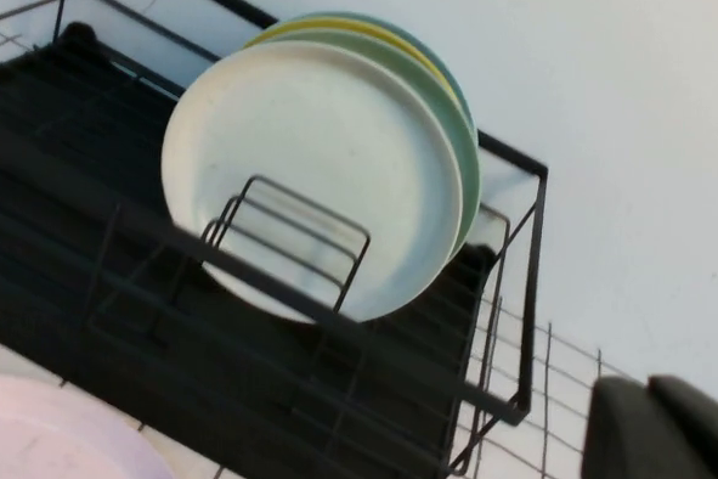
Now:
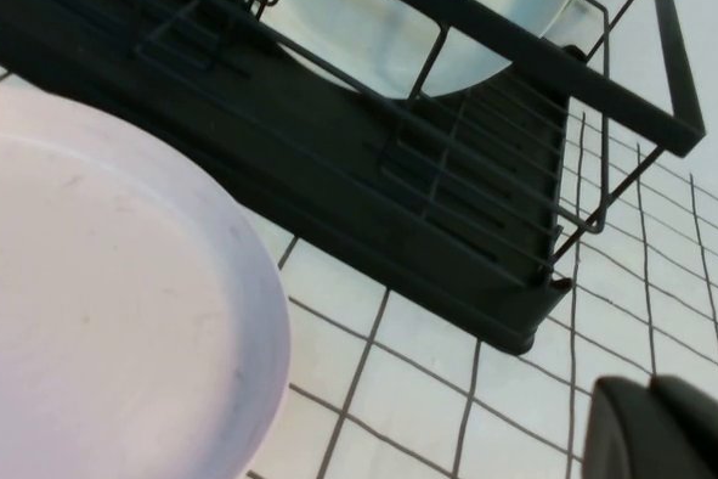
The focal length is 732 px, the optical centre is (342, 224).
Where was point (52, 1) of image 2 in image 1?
[23, 278]
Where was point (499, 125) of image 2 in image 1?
[413, 332]
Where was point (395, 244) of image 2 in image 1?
[304, 474]
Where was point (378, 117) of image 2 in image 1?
[301, 341]
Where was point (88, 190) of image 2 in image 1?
[42, 453]
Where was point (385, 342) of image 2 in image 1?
out of view
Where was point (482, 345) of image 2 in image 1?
out of view
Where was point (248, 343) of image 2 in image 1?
out of view
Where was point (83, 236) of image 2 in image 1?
out of view
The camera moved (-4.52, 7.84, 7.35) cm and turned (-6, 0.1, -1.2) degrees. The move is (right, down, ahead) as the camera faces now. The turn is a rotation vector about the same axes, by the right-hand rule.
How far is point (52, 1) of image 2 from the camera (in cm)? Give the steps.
Same point in image 1: (23, 278)
Lens distortion: small
Without the rotation = (23, 278) rotated by (6, -0.1, 1.2) degrees = (22, 195)
Disparity in y = 195 - 1 = 194 px
Pixels from centre = 195 - 224 = -29 px
Depth = (focal length * move down - pixels from centre * move ahead) / disparity = (732 * 7.84 - (-29) * 7.35) / 194 = (5738.88 - (-213.15)) / 194 = 5952.03 / 194 = 30.7 cm
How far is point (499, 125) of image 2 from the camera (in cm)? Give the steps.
Same point in image 1: (413, 332)
Lens distortion: small
Without the rotation = (413, 332) rotated by (6, -0.1, 1.2) degrees = (410, 256)
Disparity in y = 256 - 125 = 131 px
Pixels from centre = 256 - 224 = 32 px
Depth = (focal length * move down - pixels from centre * move ahead) / disparity = (732 * 7.84 - 32 * 7.35) / 131 = (5738.88 - 235.2) / 131 = 5503.68 / 131 = 42.0 cm
